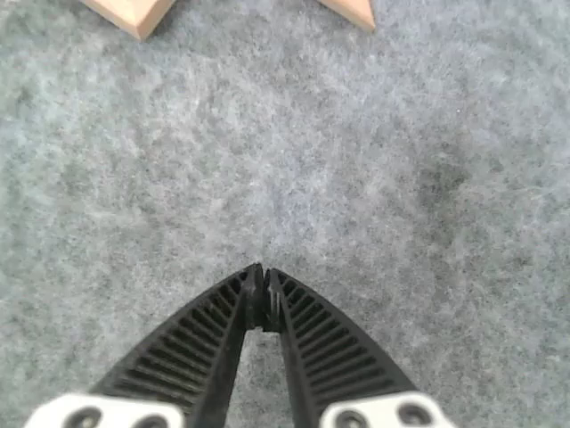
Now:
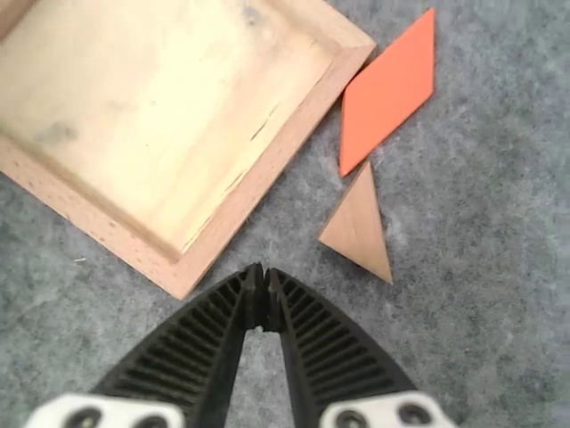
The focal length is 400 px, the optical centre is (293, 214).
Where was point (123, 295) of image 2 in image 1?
[62, 41]
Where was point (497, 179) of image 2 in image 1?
out of view
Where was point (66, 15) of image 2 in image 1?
out of view
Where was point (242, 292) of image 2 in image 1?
on the gripper
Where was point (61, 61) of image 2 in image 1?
out of view
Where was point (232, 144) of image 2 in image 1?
out of view
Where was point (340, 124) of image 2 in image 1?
out of view
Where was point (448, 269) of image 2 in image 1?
[430, 21]
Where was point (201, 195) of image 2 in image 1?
out of view
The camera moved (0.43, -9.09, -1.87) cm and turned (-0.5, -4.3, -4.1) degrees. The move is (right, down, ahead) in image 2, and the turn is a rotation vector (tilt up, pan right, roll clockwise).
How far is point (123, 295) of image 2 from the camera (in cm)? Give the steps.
Match in image 1: (62, 41)
Lens distortion: small
Without the rotation = (62, 41) rotated by (0.5, 4.3, 4.1) degrees = (112, 29)
Parallax in y = 29 - 295 = -266 px
Pixels from centre = 29 - 214 = -185 px
Depth = (focal length * move down - pixels from centre * move ahead) / parallax = (400 * (-9.09) - (-185) * (-1.87)) / (-266) = (-3636 - 345.95) / (-266) = -3981.95 / (-266) = 15.0 cm
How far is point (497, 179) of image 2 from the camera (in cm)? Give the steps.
Match in image 1: out of view, so can't triangulate
Depth by eye ~ 16.6 cm
